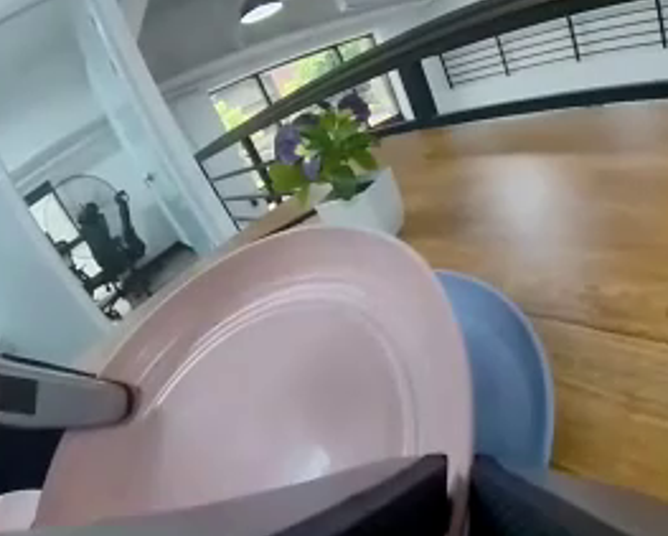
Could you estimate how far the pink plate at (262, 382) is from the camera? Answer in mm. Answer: 202 mm
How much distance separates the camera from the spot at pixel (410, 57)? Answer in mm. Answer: 859 mm
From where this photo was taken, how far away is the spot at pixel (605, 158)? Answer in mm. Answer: 327 mm
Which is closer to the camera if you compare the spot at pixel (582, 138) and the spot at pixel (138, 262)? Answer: The spot at pixel (582, 138)
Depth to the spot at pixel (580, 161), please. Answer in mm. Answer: 351 mm
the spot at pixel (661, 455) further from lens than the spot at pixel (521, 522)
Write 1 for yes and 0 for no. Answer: 1
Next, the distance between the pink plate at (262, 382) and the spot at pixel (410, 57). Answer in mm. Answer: 895 mm
